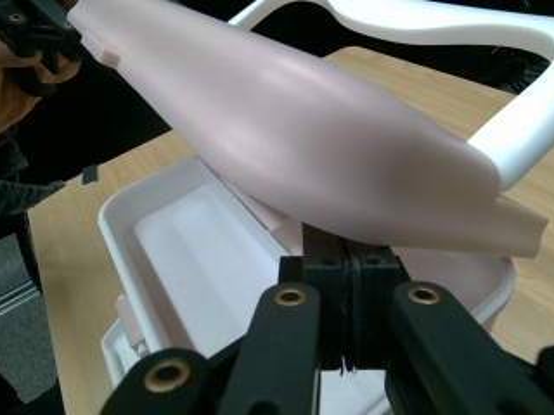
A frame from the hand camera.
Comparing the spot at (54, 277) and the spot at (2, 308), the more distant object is the spot at (2, 308).
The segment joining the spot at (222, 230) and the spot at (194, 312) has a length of 2.5in.
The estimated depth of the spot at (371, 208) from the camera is 3.0in.
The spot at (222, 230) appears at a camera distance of 10.2in.
